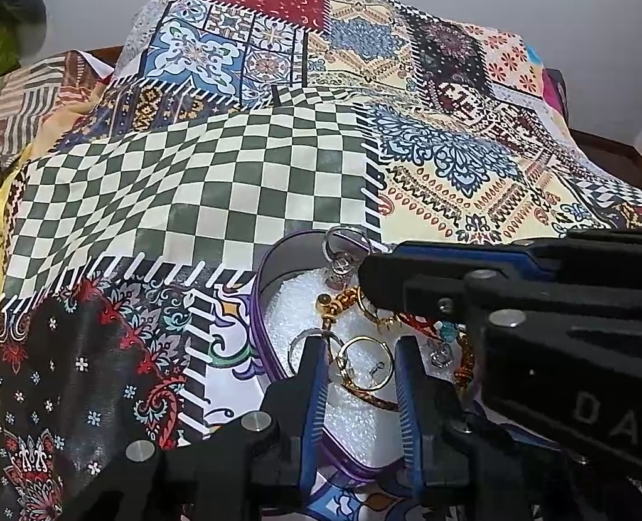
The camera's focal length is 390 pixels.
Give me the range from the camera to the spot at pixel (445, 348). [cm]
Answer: Close to 14.1 centimeters.
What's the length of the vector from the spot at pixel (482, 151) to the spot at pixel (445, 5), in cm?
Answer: The distance is about 129.7 centimeters.
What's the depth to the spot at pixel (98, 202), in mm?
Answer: It's 215 millimeters away.
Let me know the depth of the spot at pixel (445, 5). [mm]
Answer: 1147 millimeters or so.
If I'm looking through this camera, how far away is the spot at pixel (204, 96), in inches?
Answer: The depth is 15.1 inches.
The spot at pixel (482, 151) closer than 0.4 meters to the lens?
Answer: yes
